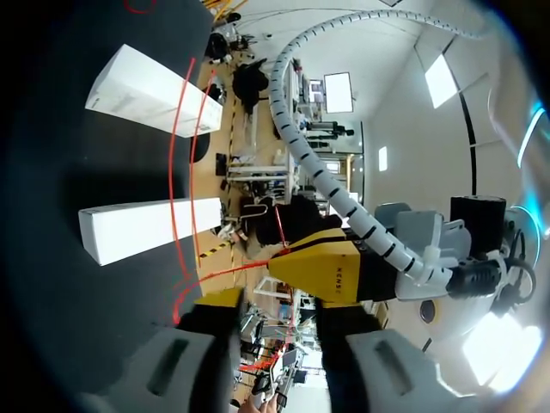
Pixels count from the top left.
- Guess how far pixel <366, 124> is from the lens. Round it. Write numbers in words.
- Four hundred seventy-seven centimetres
- Guess how far pixel <274, 155> is from the lens. Round it. Write numbers in words.
- Three hundred sixty centimetres
- Guess how far pixel <374, 127> is from the lens. Round it. Write numbers in words.
- Four hundred thirty-eight centimetres
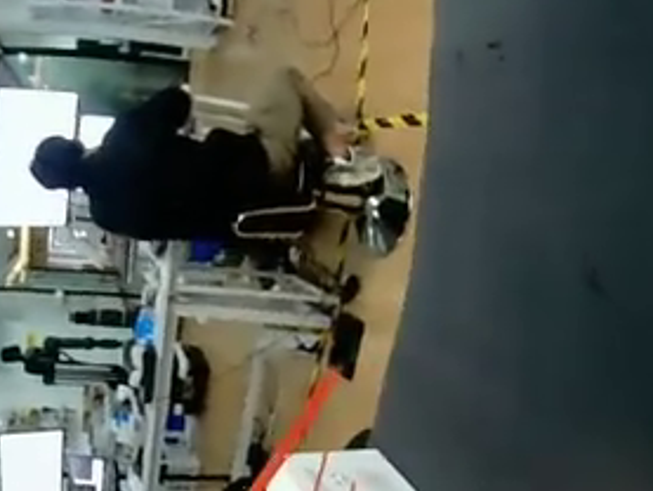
- Guess how far pixel <453, 194> is from the lens. Round it. Write numbers in words.
- Forty-one centimetres
- Guess how far pixel <31, 435> is from the lens. Round it. Write numbers in words.
- One hundred ninety-five centimetres
- Guess how far pixel <328, 444> is from the lens. Round it. Write numbers in words.
- One hundred ninety-eight centimetres
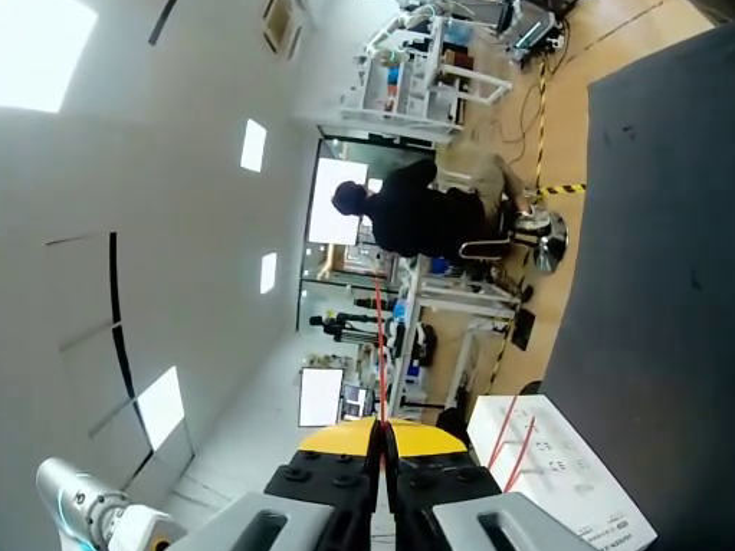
- Guess how far pixel <596, 84> is from the lens. Round it. Write numbers in words.
- Twenty-seven centimetres
- Guess how far pixel <473, 130> is from the lens. Round it. Write numbers in words.
- Three hundred sixteen centimetres
- Guess how far pixel <472, 87> is from the lens. Round it. Write numbers in words.
- Three hundred fourteen centimetres
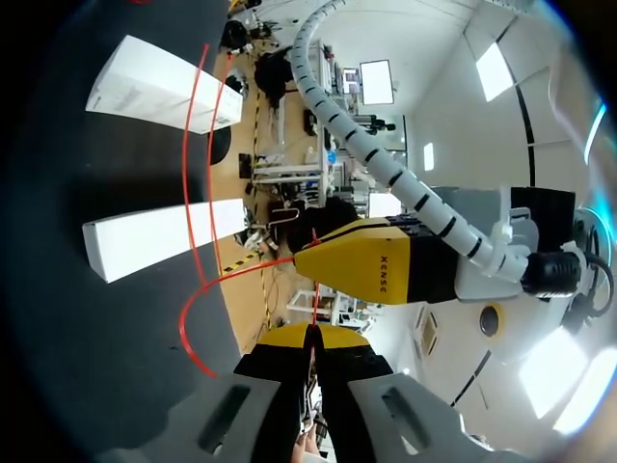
- Guess how far pixel <308, 151> is from the lens. Round it. Write numbers in words.
- Three hundred forty-six centimetres
- Guess how far pixel <423, 309> is from the lens. Round it. Write numbers in words.
- Three hundred sixty-seven centimetres
- Guess how far pixel <479, 313> is from the lens. Round it. Write numbers in words.
- One hundred sixty-eight centimetres
